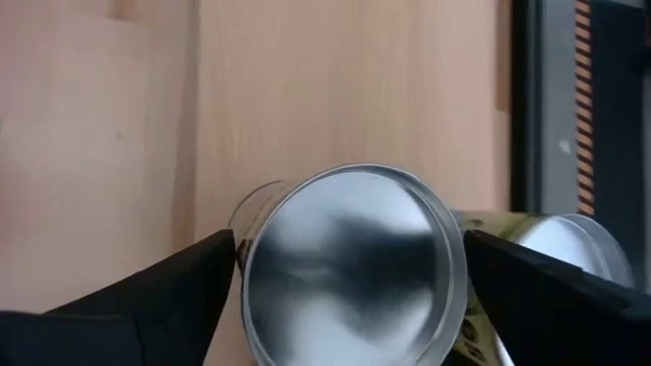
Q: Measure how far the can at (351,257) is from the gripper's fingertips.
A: 0.011 metres
